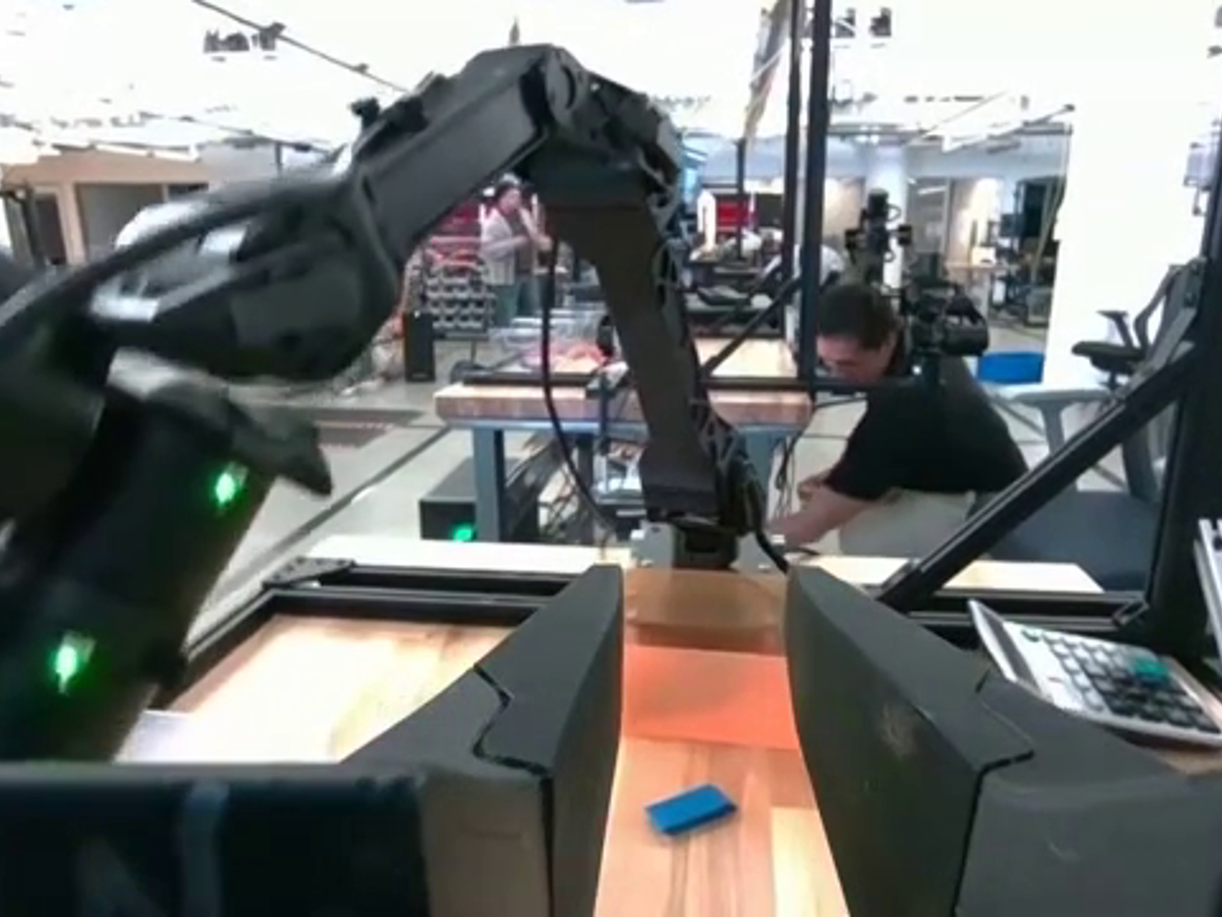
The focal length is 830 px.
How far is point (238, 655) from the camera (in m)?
0.642
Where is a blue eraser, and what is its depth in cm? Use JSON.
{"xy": [701, 806], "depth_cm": 46.5}
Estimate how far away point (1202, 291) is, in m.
0.557
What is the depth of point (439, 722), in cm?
6.6
